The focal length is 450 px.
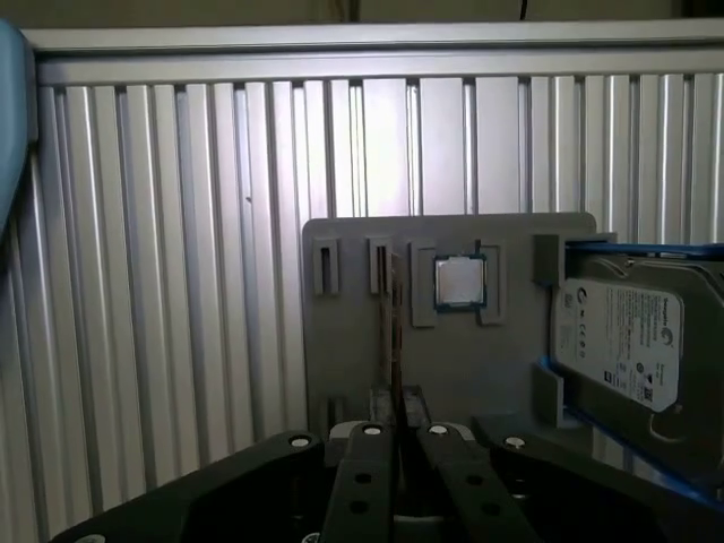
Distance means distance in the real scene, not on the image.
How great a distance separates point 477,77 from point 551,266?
5.47 inches

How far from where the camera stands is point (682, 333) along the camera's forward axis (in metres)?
0.194

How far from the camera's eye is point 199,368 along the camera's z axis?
1.036 feet

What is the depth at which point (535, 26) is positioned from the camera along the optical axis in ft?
0.994

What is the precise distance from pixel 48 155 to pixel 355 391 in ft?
0.865

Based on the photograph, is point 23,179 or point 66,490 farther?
point 66,490

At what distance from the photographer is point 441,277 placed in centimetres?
29.7

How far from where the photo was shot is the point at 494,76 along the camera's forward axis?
1.008ft

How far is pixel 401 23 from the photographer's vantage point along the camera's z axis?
0.990ft

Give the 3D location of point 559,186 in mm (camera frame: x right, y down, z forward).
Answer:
(139, -64, 315)

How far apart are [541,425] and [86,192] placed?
1.176ft

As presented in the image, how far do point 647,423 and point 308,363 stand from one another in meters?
0.201

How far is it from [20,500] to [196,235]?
231 millimetres

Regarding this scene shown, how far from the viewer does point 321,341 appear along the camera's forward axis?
0.308 meters

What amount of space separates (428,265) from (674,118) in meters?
0.208

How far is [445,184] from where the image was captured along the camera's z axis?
311 millimetres

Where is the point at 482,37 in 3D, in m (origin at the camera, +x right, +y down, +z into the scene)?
(0.081, -0.162, 0.301)

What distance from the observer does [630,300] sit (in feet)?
0.742

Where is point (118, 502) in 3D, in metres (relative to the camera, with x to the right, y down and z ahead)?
(-0.178, 0.164, 0.321)
